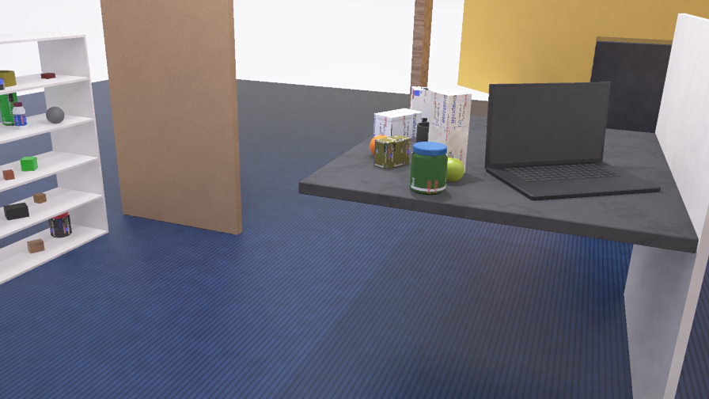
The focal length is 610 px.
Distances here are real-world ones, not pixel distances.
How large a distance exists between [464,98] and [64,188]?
1.975 meters

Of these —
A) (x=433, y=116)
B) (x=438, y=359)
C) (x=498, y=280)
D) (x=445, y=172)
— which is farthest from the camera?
(x=498, y=280)

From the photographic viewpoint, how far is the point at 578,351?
1.890 meters

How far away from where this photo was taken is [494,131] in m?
1.543

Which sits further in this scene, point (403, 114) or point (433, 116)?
point (403, 114)

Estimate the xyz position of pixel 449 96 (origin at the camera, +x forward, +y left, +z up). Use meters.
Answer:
(1.447, -0.227, 0.243)

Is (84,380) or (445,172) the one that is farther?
(84,380)

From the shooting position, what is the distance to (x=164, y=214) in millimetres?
2794

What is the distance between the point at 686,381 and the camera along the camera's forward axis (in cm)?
176.1

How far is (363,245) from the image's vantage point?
8.606 ft

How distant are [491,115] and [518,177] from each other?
0.573 ft

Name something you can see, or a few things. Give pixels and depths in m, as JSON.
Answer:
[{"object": "box", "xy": [422, 101], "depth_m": 2.064}, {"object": "laptop", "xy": [554, 142], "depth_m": 1.594}]

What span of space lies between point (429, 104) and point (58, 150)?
163.4cm

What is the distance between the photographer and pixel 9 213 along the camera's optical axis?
2312 mm

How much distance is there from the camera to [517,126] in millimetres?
1555

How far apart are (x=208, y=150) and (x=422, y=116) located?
1005mm

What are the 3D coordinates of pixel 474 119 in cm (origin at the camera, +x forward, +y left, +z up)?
(219.0, -43.1, 28.9)

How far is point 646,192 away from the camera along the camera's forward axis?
1434 millimetres
